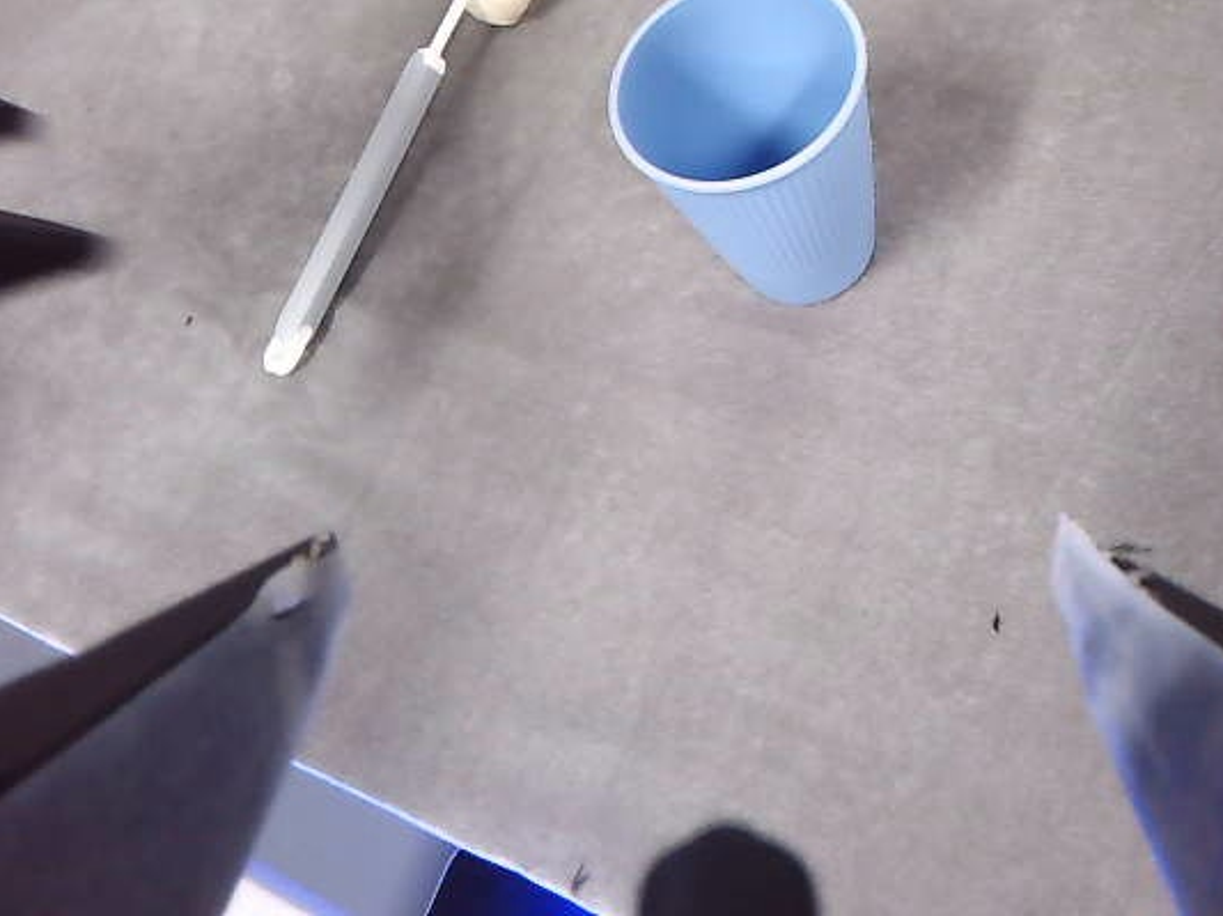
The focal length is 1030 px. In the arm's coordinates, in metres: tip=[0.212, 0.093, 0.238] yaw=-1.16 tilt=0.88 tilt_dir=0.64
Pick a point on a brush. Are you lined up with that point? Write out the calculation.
Brush: at (407, 99)
Going straight down, the gripper lands at: (893, 767)
Gap right in the image ≈ -0.198 m
Gap up in the image ≈ 0.290 m
Image right, in the arm's axes = (cos(yaw), sin(yaw)) = (cos(-1.16), sin(-1.16)) = (0.399, -0.917)
Image up, in the arm's axes = (-sin(yaw), cos(yaw)) = (0.917, 0.399)
Move = gap right · image right + gap up · image up = -0.198 · (0.399, -0.917) + 0.290 · (0.917, 0.399) = (0.187, 0.297) m
Target = tip + move = (0.212, 0.093) + (0.187, 0.297) = (0.399, 0.390) m
Distance to move = √(0.187² + 0.297²) = 0.351 m
Lined up (within 0.02 m)? 0.351 ≥ 0.02, so no
